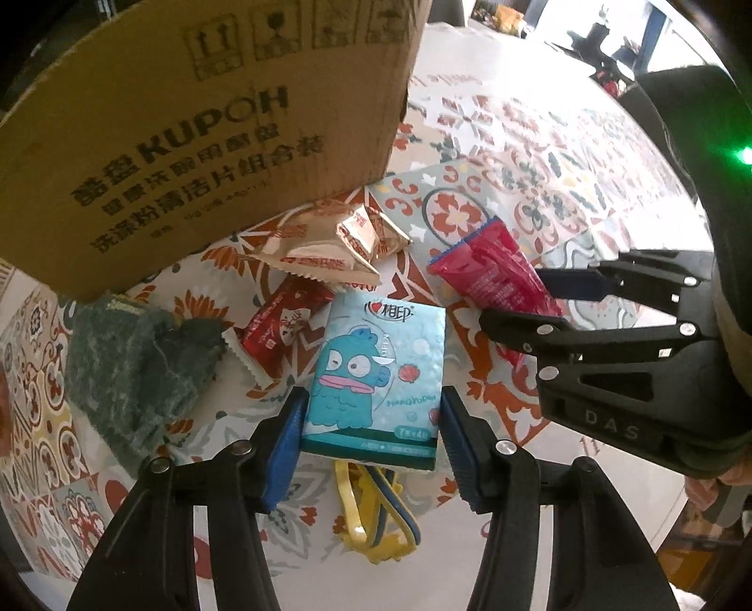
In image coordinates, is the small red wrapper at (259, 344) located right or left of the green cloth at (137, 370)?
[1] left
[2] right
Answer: [2] right
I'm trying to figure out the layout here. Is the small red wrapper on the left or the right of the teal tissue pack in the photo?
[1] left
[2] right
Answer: [1] left
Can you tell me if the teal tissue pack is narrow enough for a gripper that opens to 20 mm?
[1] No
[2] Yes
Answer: [1] No
